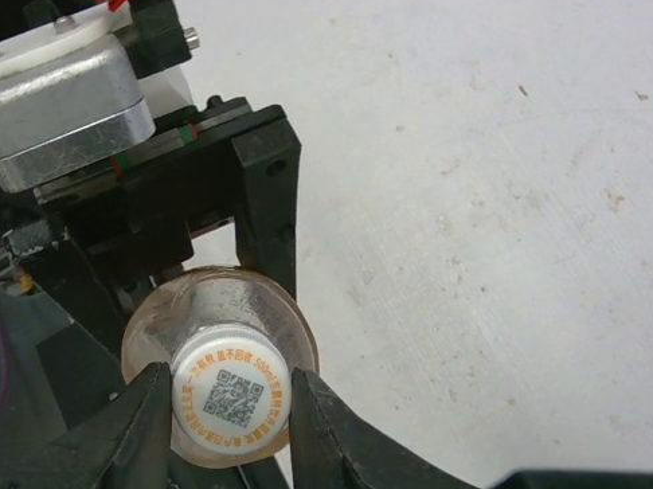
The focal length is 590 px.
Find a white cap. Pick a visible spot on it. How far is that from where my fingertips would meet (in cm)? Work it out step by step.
Where the fingertips would meet: pixel (229, 377), depth ≈ 14.9 cm
White cap: pixel (227, 367), depth ≈ 13.5 cm
Forward = object depth - fingertip depth = 13.5 - 14.9 = -1.4 cm
Right of the fingertips ≈ 0.0 cm
Down from the fingertips ≈ -0.4 cm
Distance = √(forward² + right² + down²) = √((-1.4)² + 0.0² + (-0.4)²) = 1.5 cm
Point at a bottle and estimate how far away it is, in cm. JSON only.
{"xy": [251, 332], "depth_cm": 13.9}
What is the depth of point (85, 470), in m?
0.081
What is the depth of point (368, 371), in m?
0.500
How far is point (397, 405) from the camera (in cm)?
48.8
